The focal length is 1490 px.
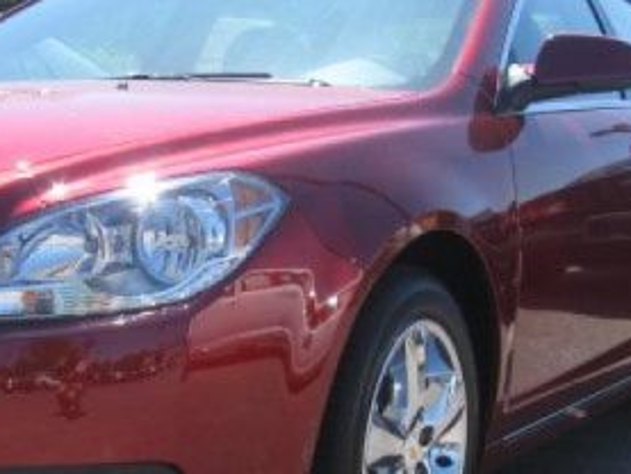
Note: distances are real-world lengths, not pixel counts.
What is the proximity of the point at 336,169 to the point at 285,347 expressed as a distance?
461 millimetres

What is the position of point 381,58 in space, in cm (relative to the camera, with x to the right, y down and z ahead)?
(17, -46, 389)

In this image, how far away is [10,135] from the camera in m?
3.00

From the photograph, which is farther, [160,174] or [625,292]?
[625,292]

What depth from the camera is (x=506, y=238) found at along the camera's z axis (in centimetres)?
370

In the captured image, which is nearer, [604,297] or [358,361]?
[358,361]

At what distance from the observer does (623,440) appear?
5.53m

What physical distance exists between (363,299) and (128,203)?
57cm

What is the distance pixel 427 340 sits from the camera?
11.1 ft

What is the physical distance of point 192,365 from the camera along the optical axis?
2.67m

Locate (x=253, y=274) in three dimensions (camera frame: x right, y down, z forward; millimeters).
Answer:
(-115, 70, 2792)

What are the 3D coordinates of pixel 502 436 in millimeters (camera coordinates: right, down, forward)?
(468, 503, 3808)

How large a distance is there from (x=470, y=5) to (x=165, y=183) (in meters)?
1.50

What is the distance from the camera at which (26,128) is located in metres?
3.07

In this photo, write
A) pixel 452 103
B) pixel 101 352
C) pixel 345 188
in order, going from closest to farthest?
1. pixel 101 352
2. pixel 345 188
3. pixel 452 103

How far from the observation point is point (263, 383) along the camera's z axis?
2.79 meters

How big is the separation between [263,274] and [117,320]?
320mm

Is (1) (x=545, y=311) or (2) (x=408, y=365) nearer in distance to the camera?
(2) (x=408, y=365)

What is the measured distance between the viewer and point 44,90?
12.1 ft

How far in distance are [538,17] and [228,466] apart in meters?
2.10

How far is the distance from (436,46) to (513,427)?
1.00m

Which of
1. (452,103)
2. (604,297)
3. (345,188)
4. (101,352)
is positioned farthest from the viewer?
(604,297)

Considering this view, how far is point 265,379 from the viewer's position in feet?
9.16
